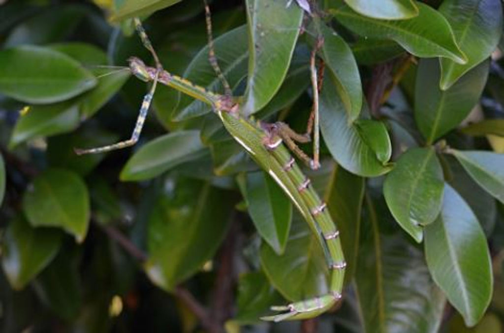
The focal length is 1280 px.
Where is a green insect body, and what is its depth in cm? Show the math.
Position in the image: (265, 157)
Edge pixels: (136, 18), (342, 281)
Size in the image = √((342 − 136)² + (281 − 18)²) = 334 px
Real size ≈ 14.0 cm
Distance from the camera = focal length × real size / size in the image = 1280 × 14.0 / 334 = 53.7 cm
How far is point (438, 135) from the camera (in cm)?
58.2
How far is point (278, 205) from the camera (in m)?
0.577
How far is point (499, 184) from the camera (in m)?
0.540
